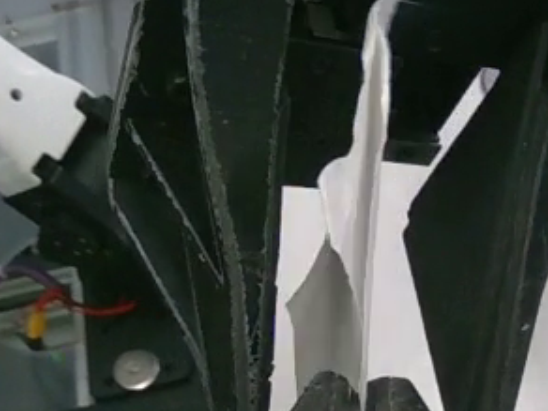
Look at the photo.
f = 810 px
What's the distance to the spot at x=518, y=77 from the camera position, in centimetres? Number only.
17.7
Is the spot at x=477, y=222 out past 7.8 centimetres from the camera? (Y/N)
Y
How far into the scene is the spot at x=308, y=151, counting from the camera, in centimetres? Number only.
20.9
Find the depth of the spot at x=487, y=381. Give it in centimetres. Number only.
17.4
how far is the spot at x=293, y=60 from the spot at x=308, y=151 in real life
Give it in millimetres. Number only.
29
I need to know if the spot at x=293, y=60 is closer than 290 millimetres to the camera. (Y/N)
Y
